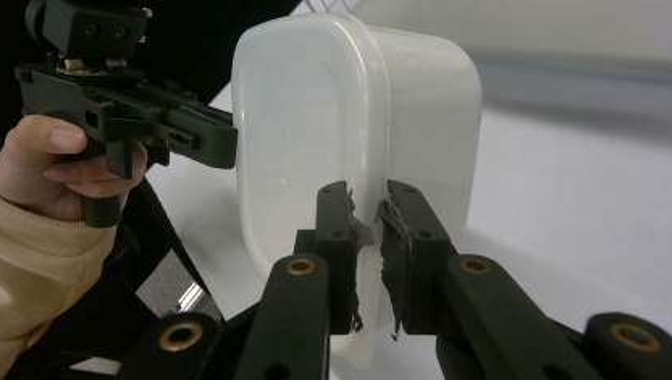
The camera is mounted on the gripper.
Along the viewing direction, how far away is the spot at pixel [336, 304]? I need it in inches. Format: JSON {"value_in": 3.1}
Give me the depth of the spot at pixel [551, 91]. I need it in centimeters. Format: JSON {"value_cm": 25.1}
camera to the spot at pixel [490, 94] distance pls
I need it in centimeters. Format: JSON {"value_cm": 27.7}
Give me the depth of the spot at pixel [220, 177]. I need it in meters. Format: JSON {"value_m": 0.416}
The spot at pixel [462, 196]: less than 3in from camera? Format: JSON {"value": false}
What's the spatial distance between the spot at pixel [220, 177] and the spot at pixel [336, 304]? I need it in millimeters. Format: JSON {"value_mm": 367}
